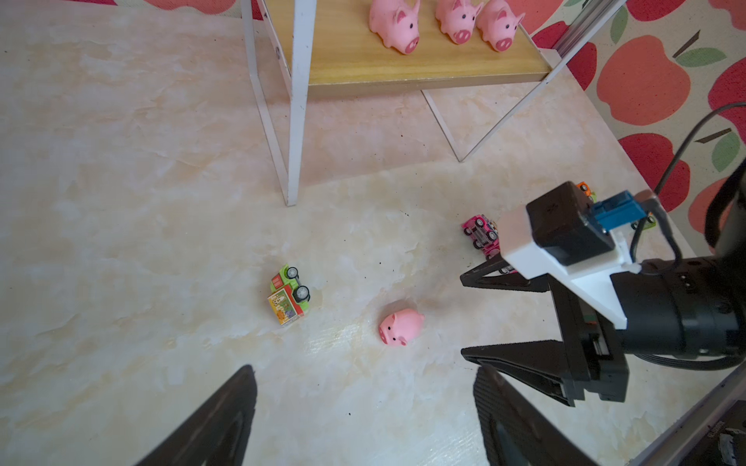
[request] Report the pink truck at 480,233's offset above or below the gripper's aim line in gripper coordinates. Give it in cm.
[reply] 8.1 cm down.
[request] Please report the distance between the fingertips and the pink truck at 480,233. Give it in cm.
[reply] Approximately 31.0 cm.
